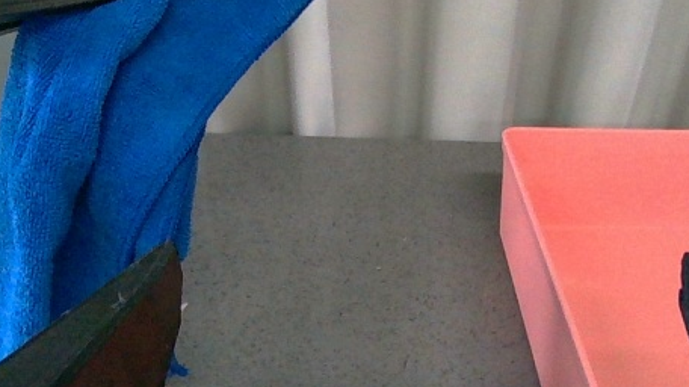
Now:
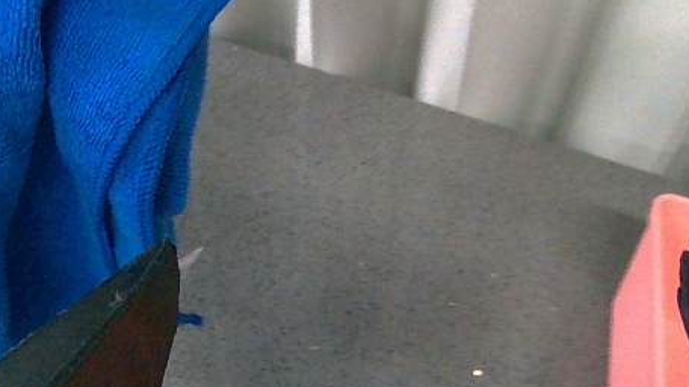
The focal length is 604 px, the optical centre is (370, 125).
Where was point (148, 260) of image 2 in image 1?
on the gripper
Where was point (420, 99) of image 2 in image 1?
[303, 134]
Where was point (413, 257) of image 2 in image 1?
[336, 245]
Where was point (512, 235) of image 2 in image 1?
[410, 208]
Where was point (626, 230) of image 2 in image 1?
[493, 183]
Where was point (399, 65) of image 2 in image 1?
[277, 112]
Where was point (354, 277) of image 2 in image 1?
[292, 271]
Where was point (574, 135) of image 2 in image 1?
[435, 130]
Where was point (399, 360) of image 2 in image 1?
[350, 317]
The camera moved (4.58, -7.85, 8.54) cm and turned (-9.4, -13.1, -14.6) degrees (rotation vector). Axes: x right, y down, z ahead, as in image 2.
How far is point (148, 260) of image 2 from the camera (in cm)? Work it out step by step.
In image 1: it moves with the camera, so can't triangulate
Estimated depth: about 9.2 cm
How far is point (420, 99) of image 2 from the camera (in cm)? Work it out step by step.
In image 1: (303, 134)
Lens distortion: small
With the camera's turn undone = (303, 134) rotated by (9.4, 13.1, 14.6) degrees = (453, 35)
Parallax in y = 35 - 99 = -64 px
Pixels from centre = 35 - 125 = -90 px
Depth = (focal length * move down - pixels from centre * move ahead) / parallax = (604 * (-7.85) - (-90) * 8.54) / (-64) = (-4741.4 - (-768.6)) / (-64) = -3972.8 / (-64) = 62.1 cm
